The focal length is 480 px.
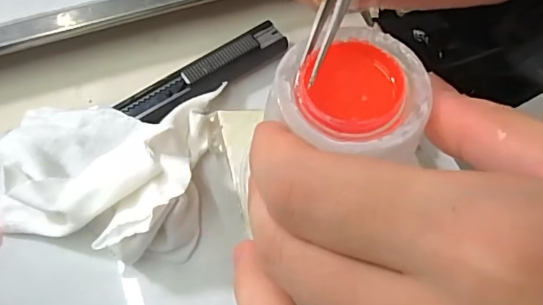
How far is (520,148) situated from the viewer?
11.0cm

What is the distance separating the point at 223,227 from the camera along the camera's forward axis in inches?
7.06

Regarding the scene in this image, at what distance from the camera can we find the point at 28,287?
0.538 ft

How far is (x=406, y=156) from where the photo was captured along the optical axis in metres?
0.116

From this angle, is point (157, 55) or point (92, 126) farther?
point (157, 55)

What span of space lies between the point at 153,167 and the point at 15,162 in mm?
59

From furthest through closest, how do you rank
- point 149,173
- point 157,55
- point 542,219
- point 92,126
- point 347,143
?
point 157,55
point 92,126
point 149,173
point 347,143
point 542,219

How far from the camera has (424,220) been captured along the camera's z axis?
0.259 ft

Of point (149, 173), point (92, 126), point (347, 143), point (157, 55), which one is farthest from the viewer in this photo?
point (157, 55)

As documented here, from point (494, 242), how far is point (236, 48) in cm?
15.1

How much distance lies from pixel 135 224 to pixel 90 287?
0.115 feet

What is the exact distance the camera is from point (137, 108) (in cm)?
19.3

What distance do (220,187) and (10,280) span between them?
8.5 centimetres

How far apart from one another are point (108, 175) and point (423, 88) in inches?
4.14

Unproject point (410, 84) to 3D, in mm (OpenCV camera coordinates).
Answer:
(35, -17, 127)

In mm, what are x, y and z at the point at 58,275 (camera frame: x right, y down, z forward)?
(-78, 45, 167)

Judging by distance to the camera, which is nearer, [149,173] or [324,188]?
[324,188]

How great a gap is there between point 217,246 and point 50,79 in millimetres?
109

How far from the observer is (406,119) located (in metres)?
0.122

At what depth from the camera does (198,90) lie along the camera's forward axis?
19.8 cm

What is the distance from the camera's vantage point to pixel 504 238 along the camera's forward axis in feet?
0.238

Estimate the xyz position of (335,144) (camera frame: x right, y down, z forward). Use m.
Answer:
(0.015, -0.002, 0.119)

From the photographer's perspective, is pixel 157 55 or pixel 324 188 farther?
pixel 157 55
